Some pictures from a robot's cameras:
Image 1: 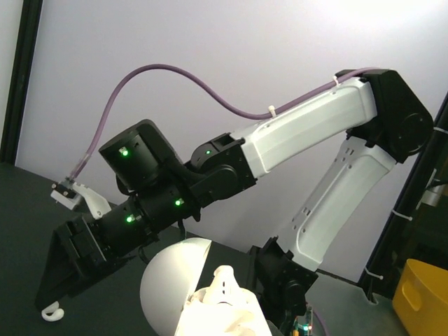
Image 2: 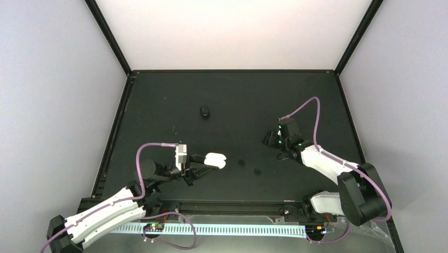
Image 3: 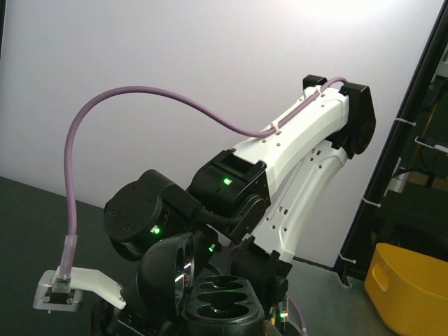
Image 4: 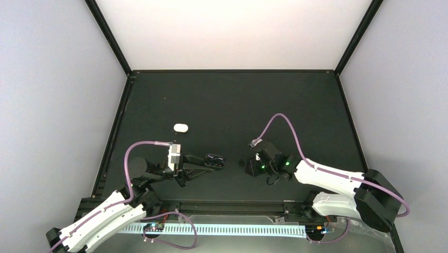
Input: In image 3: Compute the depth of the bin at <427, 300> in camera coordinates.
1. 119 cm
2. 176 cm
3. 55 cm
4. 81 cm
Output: 3
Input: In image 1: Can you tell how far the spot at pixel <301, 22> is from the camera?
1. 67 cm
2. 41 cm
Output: 1
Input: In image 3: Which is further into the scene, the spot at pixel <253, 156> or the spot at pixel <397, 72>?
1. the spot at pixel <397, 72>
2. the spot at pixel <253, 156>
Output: 1
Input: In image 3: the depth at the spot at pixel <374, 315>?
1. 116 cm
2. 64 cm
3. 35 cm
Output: 2
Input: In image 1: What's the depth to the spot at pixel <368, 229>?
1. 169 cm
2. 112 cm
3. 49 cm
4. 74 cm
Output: 4
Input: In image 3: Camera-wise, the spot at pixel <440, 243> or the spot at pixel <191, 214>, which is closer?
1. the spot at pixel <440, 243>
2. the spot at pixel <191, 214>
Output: 2
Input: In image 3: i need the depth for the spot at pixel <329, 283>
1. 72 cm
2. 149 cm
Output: 1
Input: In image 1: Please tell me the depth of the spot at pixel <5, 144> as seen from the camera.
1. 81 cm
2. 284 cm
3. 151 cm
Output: 1
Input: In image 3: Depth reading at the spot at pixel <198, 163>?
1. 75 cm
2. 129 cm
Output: 1
